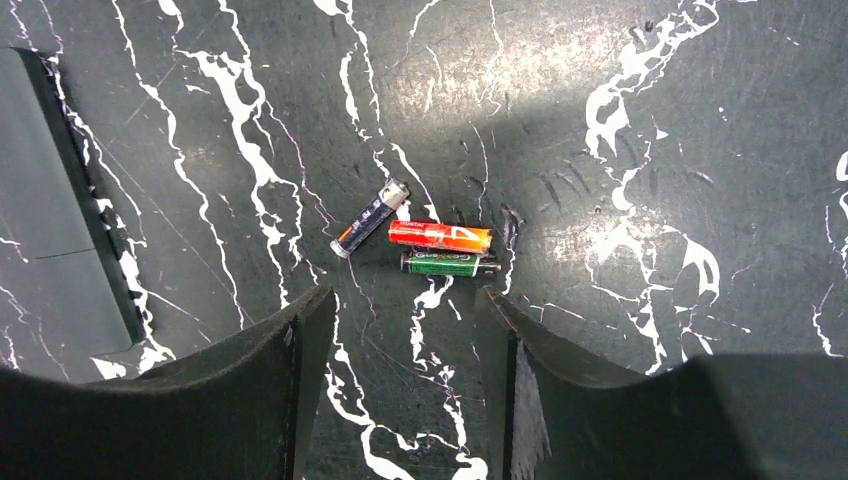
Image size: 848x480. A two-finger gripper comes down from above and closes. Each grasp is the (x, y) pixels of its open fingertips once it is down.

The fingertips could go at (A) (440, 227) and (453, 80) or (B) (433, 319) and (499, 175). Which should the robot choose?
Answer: B

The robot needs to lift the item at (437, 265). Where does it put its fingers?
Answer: [[407, 293], [437, 170]]

